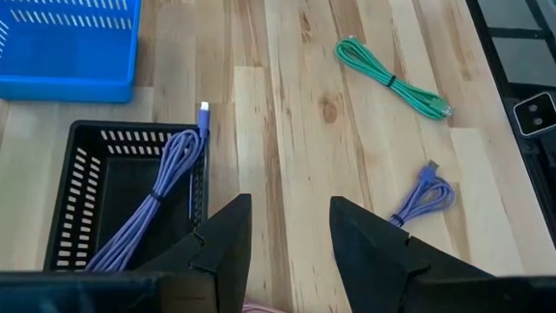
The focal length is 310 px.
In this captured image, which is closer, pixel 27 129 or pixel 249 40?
pixel 27 129

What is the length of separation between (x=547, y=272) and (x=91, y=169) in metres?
0.495

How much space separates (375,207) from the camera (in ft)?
1.126

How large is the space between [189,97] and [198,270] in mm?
310

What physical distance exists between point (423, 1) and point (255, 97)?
1.036 feet

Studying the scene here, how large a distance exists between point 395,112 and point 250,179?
0.662 ft

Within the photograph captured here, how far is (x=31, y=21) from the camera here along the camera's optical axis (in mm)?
327

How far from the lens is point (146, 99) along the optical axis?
0.333 metres

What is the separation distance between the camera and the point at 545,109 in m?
0.382

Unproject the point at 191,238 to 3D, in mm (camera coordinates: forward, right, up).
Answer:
(73, -21, -19)

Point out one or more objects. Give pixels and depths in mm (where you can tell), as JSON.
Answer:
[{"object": "black basket", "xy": [78, 211], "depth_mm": 257}, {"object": "purple cable", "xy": [165, 181]}]

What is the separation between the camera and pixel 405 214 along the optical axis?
1.104ft

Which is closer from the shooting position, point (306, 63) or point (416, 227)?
point (416, 227)

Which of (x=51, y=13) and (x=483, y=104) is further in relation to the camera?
(x=483, y=104)

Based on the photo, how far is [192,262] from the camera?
0.062m

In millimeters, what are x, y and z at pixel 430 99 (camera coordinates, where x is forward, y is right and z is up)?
(398, 191, 72)

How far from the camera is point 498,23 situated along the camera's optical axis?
1.988 metres

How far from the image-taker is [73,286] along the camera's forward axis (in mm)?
34
